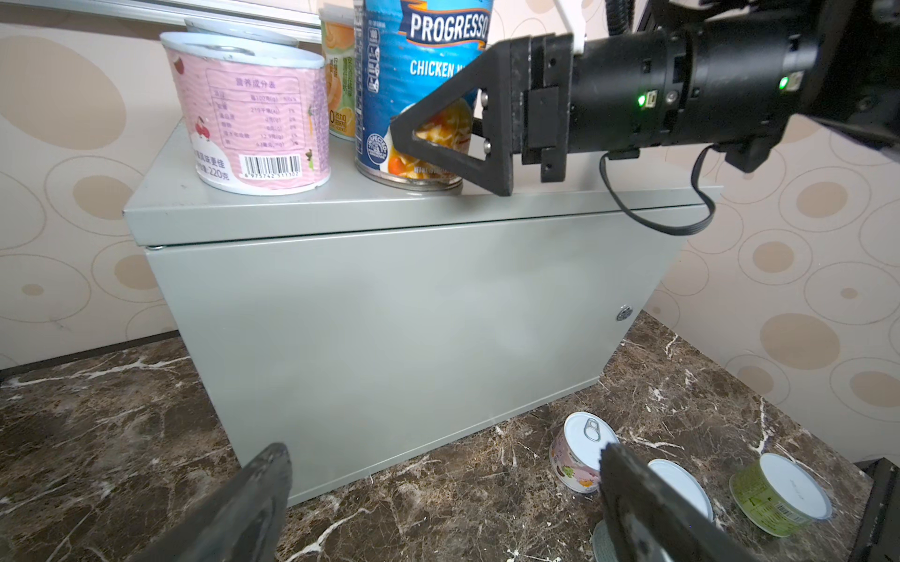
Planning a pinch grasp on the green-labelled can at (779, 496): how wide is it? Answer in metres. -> 0.10 m
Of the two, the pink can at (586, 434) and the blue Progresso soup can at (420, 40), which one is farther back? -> The pink can
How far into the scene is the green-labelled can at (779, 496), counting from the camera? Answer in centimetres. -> 40 cm
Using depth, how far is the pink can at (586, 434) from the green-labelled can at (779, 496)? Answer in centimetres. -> 25 cm
